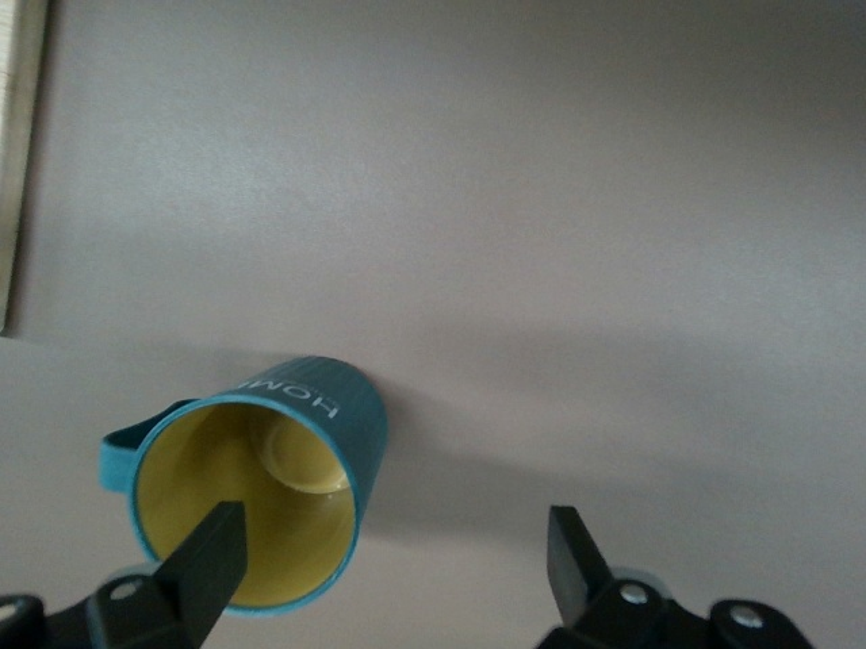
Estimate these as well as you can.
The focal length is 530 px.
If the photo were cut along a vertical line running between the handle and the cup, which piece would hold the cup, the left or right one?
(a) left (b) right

b

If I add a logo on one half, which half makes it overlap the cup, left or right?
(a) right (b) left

b

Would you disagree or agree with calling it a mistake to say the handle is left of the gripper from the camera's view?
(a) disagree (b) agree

a

